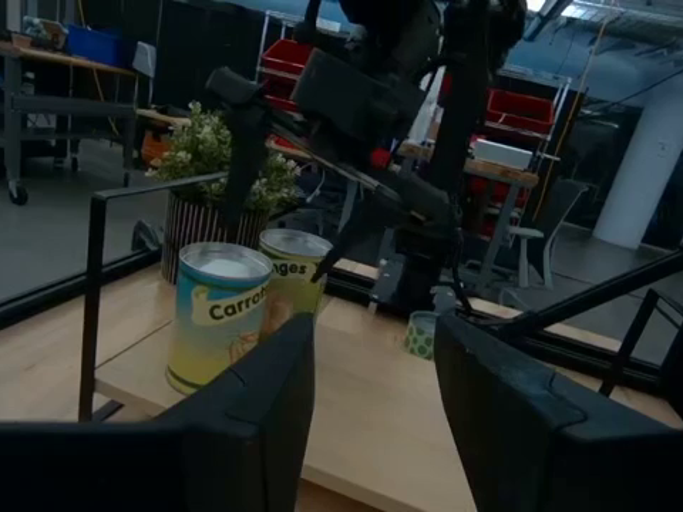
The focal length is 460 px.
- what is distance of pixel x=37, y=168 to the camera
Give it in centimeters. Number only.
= 394
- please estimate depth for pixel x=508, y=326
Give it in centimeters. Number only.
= 66
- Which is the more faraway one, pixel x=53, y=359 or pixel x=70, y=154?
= pixel x=70, y=154
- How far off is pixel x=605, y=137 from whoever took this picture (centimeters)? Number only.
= 420
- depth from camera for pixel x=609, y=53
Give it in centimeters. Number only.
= 402
